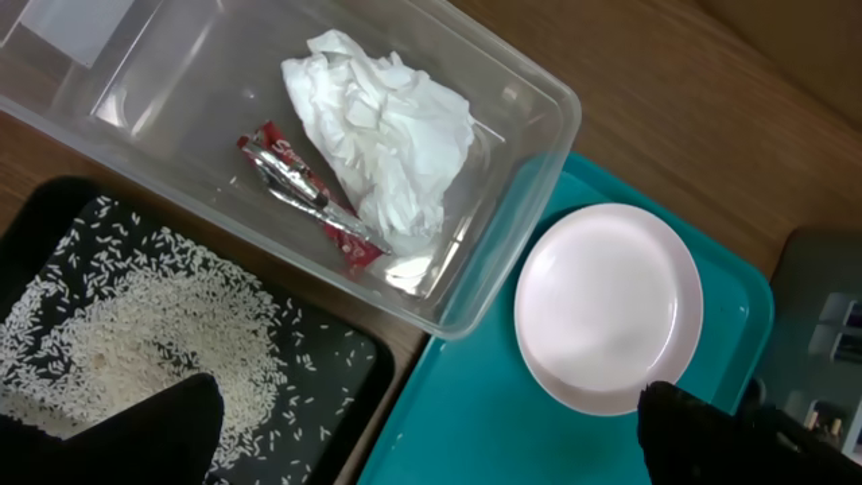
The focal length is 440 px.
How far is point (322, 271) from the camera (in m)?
0.263
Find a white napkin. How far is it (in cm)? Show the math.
Location: (384, 135)
Endpoints: (331, 31), (442, 204)
Apparent span = √((442 - 331)² + (204 - 31)²) = 206 px
True span ≈ 15.0 cm
Depth = focal length · true span / apparent span = 440 · 15.0 / 206 = 32.0 cm
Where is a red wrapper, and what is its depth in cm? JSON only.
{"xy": [310, 194], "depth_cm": 30.1}
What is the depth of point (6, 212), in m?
0.308
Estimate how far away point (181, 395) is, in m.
0.081
